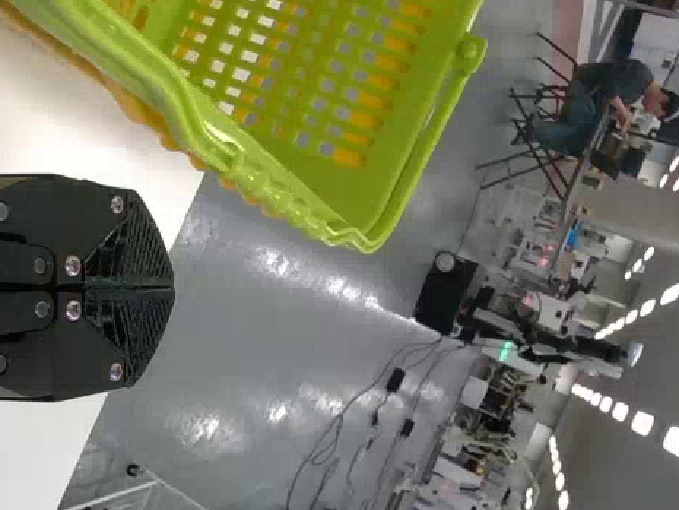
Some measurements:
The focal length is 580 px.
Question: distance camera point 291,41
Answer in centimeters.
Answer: 36.5

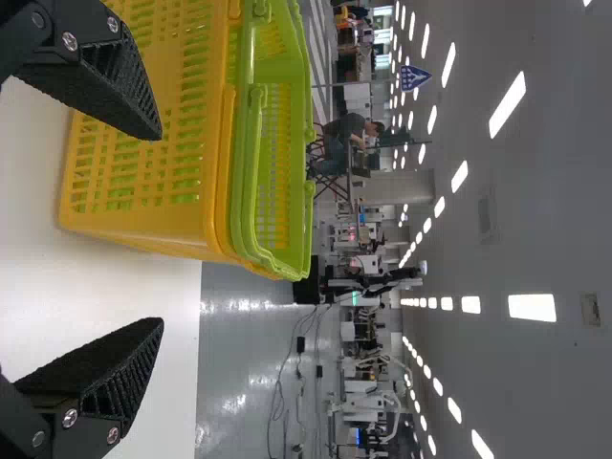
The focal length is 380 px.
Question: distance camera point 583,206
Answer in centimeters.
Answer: 310.3

